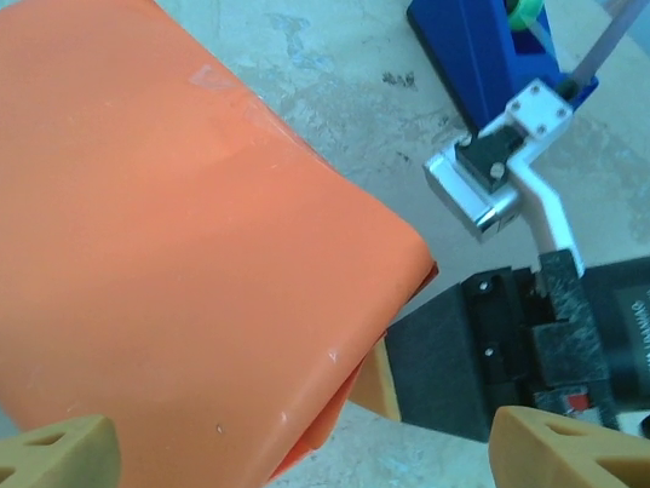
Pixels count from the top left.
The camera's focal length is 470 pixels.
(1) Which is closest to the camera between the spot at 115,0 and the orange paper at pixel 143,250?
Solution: the orange paper at pixel 143,250
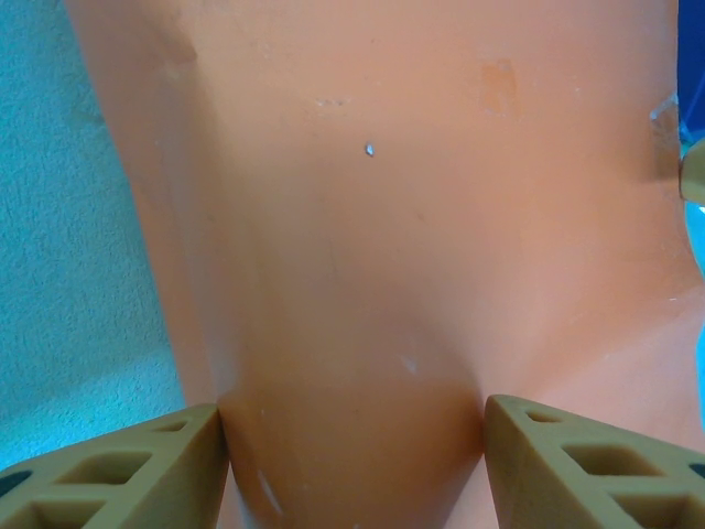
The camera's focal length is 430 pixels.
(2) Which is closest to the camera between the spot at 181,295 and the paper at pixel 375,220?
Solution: the paper at pixel 375,220
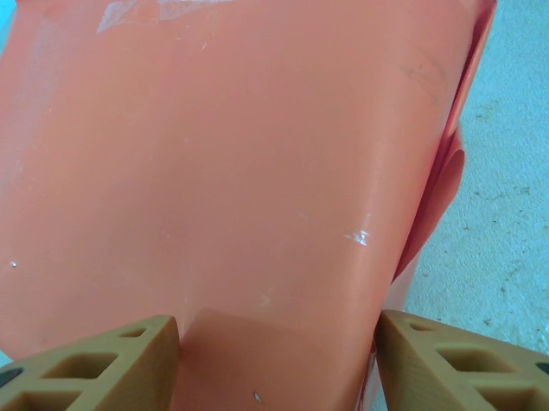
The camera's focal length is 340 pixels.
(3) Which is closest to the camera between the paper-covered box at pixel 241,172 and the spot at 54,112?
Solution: the paper-covered box at pixel 241,172
